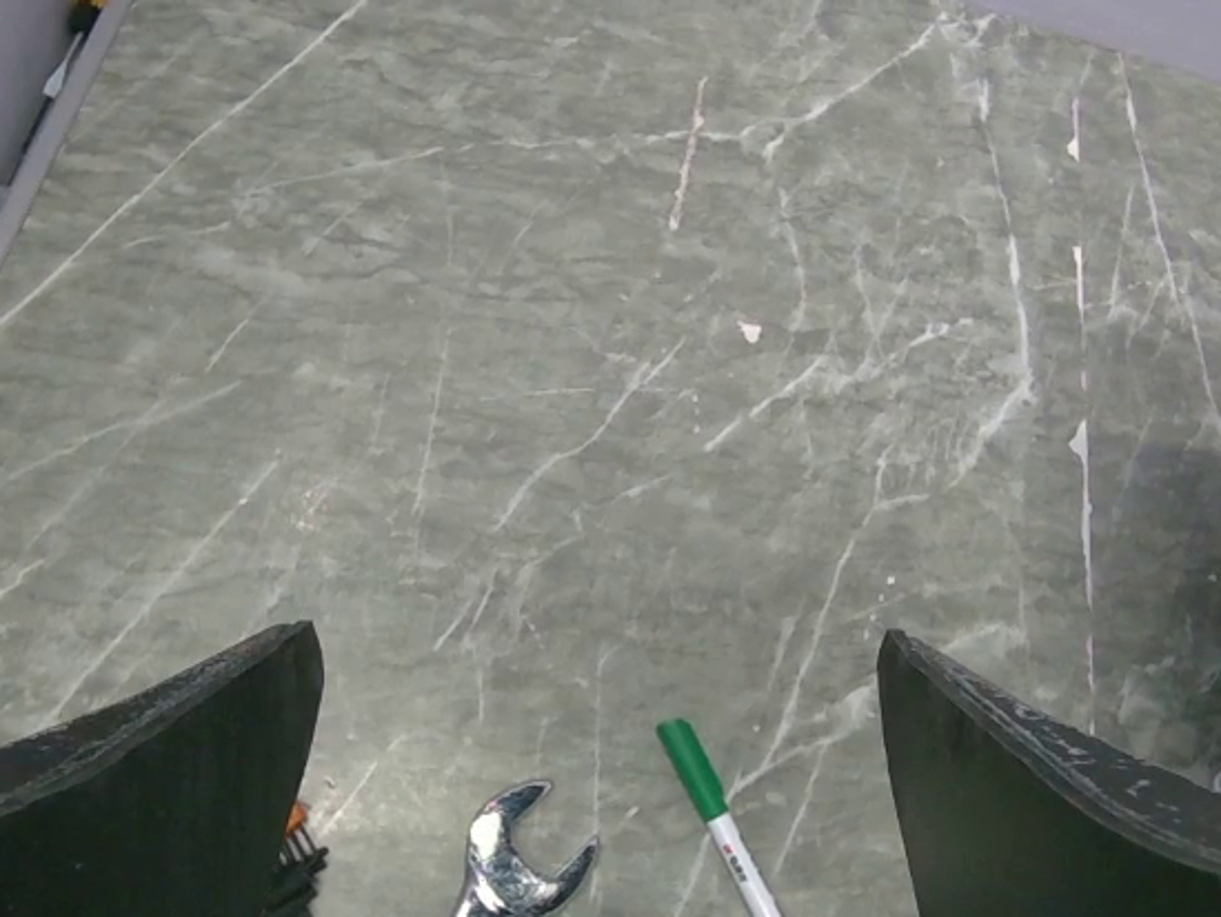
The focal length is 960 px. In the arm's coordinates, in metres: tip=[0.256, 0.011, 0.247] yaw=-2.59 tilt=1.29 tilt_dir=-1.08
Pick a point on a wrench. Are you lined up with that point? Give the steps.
Wrench: pixel (511, 898)
Going straight down, the gripper lands at: (490, 815)
Error right in the image: about 0.010 m
Error up in the image: about -0.028 m
Image right, in the arm's axes = (cos(yaw), sin(yaw)) = (cos(-2.59), sin(-2.59)) = (-0.852, -0.524)
Image up, in the arm's axes = (-sin(yaw), cos(yaw)) = (0.524, -0.852)
Move = error right * image right + error up * image up = 0.010 * (-0.852, -0.524) + (-0.028) * (0.524, -0.852) = (-0.023, 0.019) m
New position = tip + move = (0.256, 0.011) + (-0.023, 0.019) = (0.233, 0.030) m
Length of the move = sqrt((-0.023)^2 + 0.019^2) = 0.030 m
Lined up (within 0.02 m)? 0.030 >= 0.02, so no
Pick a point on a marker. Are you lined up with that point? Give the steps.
Marker: pixel (675, 731)
Going straight down, the gripper lands at: (490, 815)
Error right in the image: about 0.071 m
Error up in the image: about 0.035 m
Image right, in the arm's axes = (cos(yaw), sin(yaw)) = (cos(-2.59), sin(-2.59)) = (-0.852, -0.524)
Image up, in the arm's axes = (-sin(yaw), cos(yaw)) = (0.524, -0.852)
Move = error right * image right + error up * image up = 0.071 * (-0.852, -0.524) + 0.035 * (0.524, -0.852) = (-0.042, -0.067) m
New position = tip + move = (0.256, 0.011) + (-0.042, -0.067) = (0.214, -0.056) m
Length of the move = sqrt((-0.042)^2 + (-0.067)^2) = 0.079 m
Lined up (within 0.02 m)? 0.079 >= 0.02, so no
